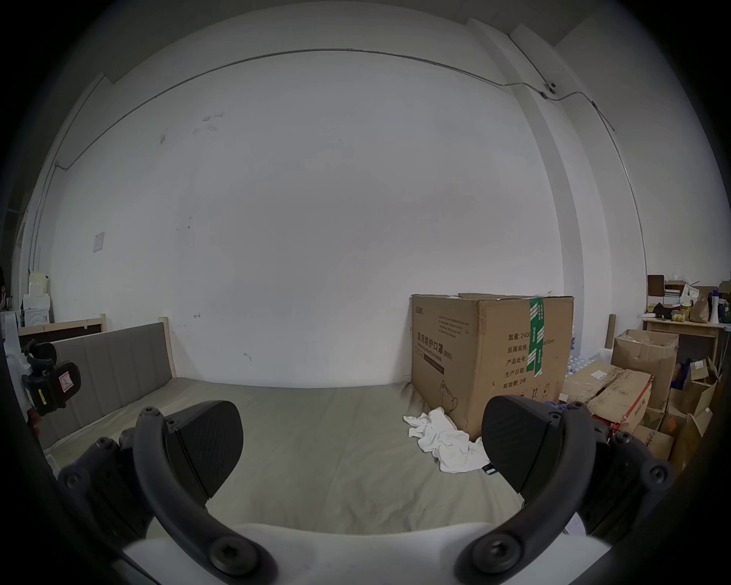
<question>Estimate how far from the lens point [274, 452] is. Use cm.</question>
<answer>About 54.4cm.</answer>
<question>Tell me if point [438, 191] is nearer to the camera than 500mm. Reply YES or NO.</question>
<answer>NO.</answer>
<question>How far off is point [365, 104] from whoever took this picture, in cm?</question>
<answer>About 113.6cm.</answer>
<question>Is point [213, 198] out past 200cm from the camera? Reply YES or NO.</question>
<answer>NO.</answer>
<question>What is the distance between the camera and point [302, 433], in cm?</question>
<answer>About 67.4cm.</answer>
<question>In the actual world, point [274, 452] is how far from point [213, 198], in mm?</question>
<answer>About 1370mm.</answer>
